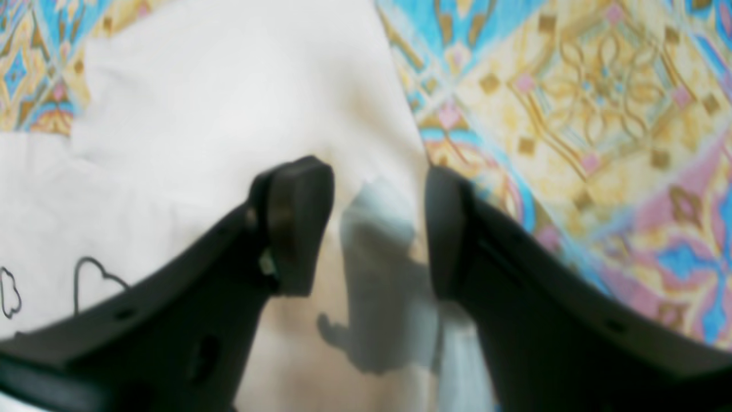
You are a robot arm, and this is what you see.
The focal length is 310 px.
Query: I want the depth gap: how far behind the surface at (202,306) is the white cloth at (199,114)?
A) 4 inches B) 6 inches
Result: A
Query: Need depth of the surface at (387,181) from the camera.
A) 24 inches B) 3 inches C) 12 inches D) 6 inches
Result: D
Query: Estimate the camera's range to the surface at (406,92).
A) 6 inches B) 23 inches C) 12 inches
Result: A
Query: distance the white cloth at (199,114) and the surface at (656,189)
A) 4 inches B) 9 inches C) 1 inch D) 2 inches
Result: B
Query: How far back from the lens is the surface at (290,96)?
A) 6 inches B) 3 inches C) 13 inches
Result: A
